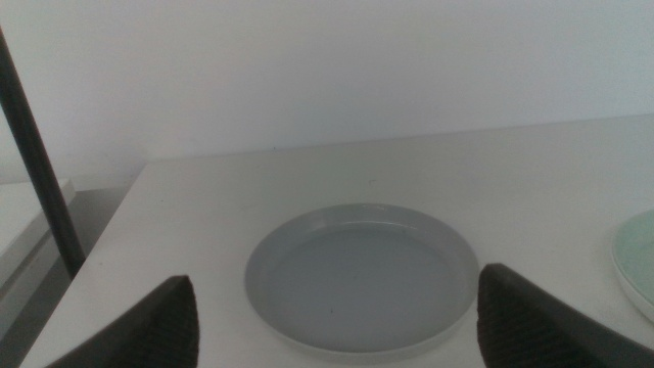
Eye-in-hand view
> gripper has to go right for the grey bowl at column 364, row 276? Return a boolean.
true
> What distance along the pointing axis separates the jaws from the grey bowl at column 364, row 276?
22.9 centimeters
